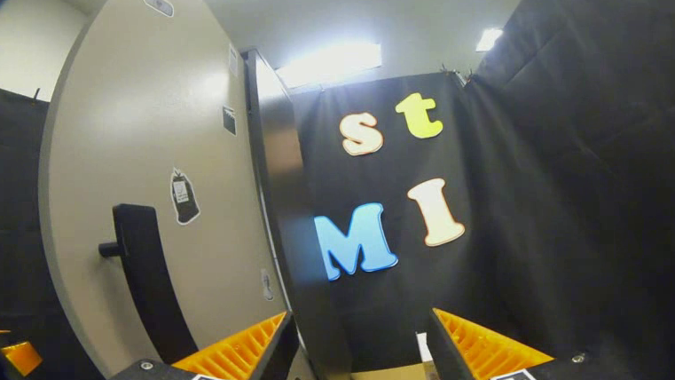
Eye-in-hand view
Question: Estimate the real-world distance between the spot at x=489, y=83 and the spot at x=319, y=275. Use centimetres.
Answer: roughly 104.4 centimetres

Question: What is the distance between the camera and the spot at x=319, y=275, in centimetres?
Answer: roughly 58.8 centimetres

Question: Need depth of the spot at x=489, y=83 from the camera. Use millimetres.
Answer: roughly 974 millimetres

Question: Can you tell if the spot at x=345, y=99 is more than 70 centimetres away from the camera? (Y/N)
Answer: Y

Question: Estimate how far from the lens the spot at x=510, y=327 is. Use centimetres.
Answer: roughly 77.4 centimetres

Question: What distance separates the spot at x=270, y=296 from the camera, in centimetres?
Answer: roughly 34.6 centimetres

